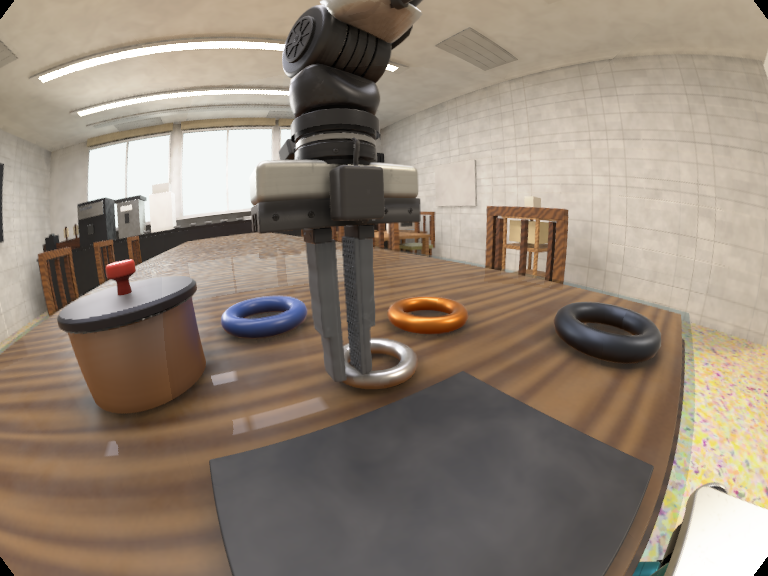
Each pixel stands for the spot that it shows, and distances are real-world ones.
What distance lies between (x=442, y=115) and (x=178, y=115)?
5.050 metres

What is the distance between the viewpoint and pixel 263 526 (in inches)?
3.40

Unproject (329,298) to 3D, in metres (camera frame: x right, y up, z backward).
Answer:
(-0.041, -0.008, -0.210)

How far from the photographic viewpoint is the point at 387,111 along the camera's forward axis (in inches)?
201.77

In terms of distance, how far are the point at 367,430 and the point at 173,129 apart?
255.71 inches

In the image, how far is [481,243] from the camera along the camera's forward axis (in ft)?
14.883

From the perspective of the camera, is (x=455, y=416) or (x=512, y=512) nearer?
(x=512, y=512)

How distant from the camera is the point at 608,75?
2013 millimetres

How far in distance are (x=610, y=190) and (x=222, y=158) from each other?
6.515m

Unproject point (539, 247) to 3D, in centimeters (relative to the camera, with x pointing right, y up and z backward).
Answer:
(169.8, 44.2, -274.3)

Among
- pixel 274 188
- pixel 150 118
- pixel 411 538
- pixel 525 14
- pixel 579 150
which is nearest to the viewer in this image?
pixel 411 538

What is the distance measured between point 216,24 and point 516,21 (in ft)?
10.409

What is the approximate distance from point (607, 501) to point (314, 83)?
0.302 metres

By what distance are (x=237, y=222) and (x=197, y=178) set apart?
1734 millimetres

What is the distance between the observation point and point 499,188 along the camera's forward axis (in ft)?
13.150

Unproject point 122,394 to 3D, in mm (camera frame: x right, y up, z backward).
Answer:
(-237, -97, -165)

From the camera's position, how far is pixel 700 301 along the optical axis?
1707 millimetres

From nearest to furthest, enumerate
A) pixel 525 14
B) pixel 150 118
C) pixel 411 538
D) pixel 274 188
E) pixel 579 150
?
pixel 411 538, pixel 274 188, pixel 525 14, pixel 579 150, pixel 150 118

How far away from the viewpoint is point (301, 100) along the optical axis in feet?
0.539

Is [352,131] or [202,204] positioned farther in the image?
[202,204]

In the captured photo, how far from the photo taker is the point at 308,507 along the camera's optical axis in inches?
3.98

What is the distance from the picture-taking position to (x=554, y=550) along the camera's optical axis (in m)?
0.065

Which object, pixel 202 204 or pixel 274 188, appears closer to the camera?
pixel 274 188
